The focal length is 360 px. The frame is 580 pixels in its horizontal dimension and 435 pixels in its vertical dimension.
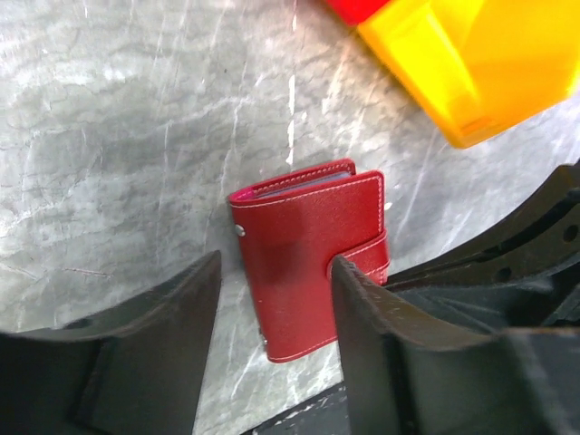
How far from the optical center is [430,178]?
27.3 centimetres

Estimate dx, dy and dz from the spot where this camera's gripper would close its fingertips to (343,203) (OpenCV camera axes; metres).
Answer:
(0.034, -0.026, 0.032)

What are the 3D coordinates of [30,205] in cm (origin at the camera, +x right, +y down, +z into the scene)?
(-9.7, -0.5, 13.2)

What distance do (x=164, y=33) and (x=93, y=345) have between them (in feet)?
0.433

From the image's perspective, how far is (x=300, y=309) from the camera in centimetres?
19.6

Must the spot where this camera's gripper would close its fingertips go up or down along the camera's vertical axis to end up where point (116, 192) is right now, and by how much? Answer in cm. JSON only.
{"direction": "up", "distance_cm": 2.9}

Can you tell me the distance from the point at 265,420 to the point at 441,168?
22.5 centimetres

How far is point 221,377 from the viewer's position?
0.203 m

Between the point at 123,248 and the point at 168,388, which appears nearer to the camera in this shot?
the point at 168,388

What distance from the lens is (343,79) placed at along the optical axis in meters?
0.203

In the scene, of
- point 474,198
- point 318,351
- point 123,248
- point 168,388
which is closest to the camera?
point 168,388

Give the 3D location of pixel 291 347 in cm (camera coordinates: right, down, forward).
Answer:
(0.1, 7.4, 20.5)

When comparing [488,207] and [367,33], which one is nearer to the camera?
[367,33]

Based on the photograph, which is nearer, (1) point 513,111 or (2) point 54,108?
(2) point 54,108

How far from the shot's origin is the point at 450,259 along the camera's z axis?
189 millimetres

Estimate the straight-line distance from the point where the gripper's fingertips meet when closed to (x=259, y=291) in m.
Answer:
0.043

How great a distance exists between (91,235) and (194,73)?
82mm

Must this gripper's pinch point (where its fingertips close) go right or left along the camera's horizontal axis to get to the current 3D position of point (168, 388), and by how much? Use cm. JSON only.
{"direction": "left", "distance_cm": 2.5}

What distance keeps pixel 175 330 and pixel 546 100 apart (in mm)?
231

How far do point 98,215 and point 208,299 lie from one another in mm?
60

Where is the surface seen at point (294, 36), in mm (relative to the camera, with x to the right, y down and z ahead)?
(3, -93, 178)

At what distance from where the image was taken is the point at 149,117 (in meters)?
0.148

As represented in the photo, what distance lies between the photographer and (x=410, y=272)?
8.01 inches

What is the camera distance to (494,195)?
13.46 inches

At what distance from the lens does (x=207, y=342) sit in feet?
0.432

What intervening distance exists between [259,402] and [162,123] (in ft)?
0.586

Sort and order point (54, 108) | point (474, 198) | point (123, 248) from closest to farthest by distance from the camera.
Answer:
point (54, 108) → point (123, 248) → point (474, 198)
